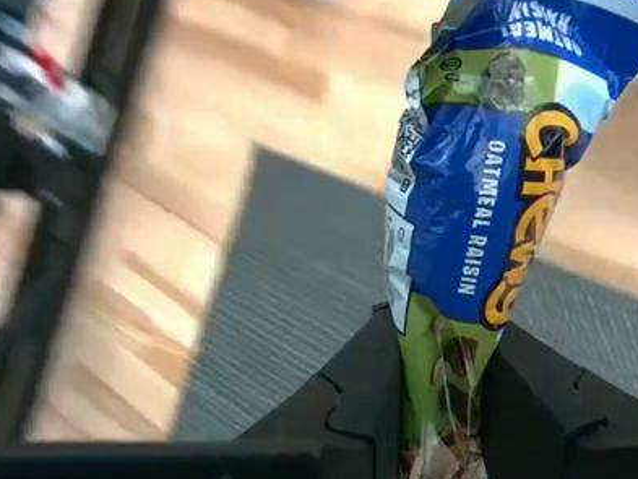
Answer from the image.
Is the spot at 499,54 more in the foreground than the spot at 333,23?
Yes.
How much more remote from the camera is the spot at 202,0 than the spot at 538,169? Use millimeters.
Roughly 424 mm.
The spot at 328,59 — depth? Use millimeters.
Roughly 413 mm.
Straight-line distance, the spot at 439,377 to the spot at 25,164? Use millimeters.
Roughly 516 mm.
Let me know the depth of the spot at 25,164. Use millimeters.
Roughly 504 mm.
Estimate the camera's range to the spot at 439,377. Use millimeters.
Roughly 75 mm.
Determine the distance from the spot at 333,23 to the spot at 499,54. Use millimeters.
Roughly 377 mm.
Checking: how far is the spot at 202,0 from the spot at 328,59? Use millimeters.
Roughly 153 mm.
